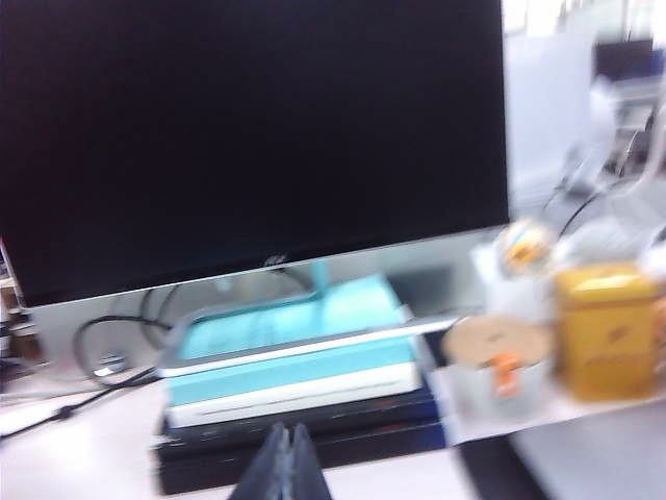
What is the projected distance from the fingertips to the small cup along the approach direction?
A) 57.9 cm
B) 26.8 cm

B

distance left right from fingers to the small cup?
A) right: 15.4 cm
B) left: 15.4 cm

A

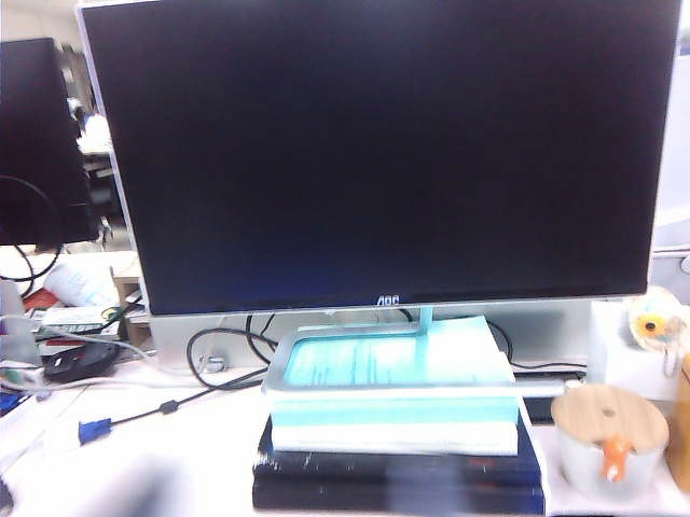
What is the projected distance from the fingertips to the monitor along the approach direction?
A) 4.8 cm
B) 19.5 cm
C) 9.6 cm
D) 39.2 cm

D

distance left right from fingers to the monitor?
A) right: 2.6 cm
B) left: 2.6 cm

A

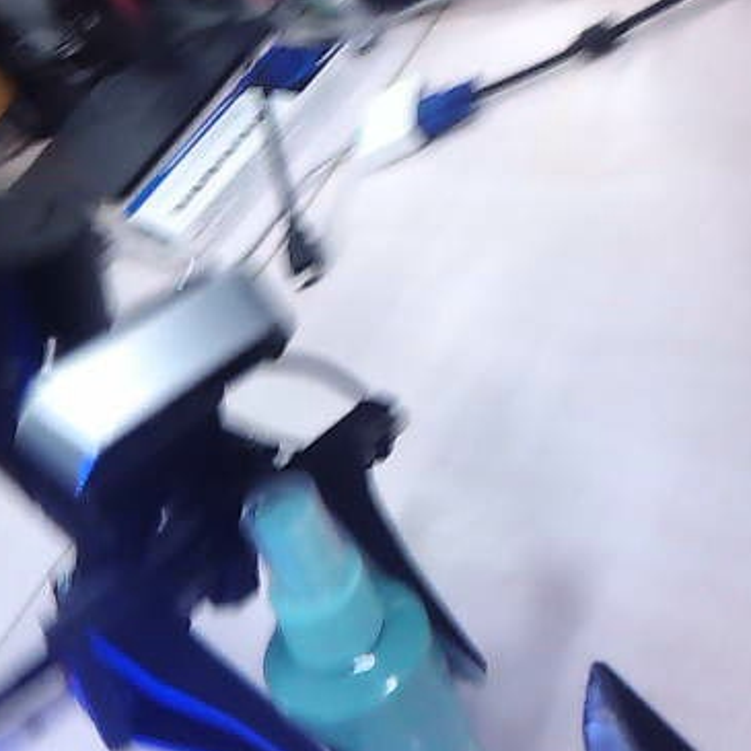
What is the projected distance from the fingertips to the lid along the approach direction?
A) 30.0 cm
B) 11.2 cm
C) 18.3 cm

B

distance left right from fingers to the lid?

right: 0.3 cm

